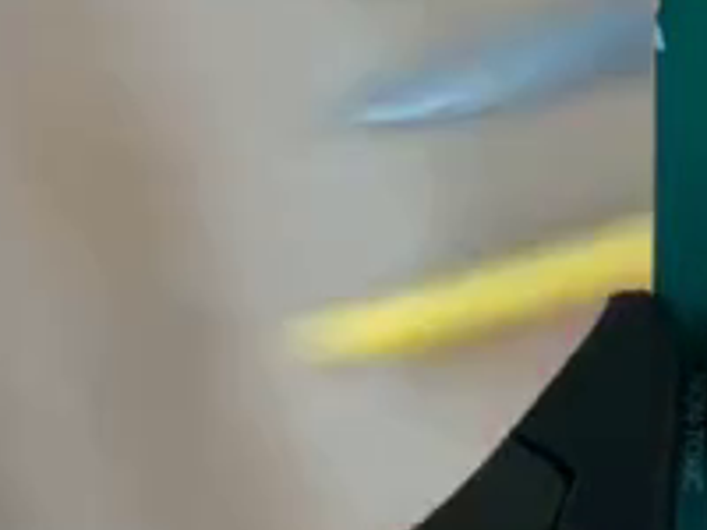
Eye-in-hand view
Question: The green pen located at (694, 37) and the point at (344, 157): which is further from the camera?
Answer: The point at (344, 157)

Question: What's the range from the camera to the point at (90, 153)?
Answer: About 21.4 centimetres

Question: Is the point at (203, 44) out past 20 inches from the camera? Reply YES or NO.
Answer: NO

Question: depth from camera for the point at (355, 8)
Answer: About 19.9 centimetres

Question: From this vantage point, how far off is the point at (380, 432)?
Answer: About 20.5 centimetres

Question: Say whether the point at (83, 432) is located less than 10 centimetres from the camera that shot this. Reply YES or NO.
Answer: NO

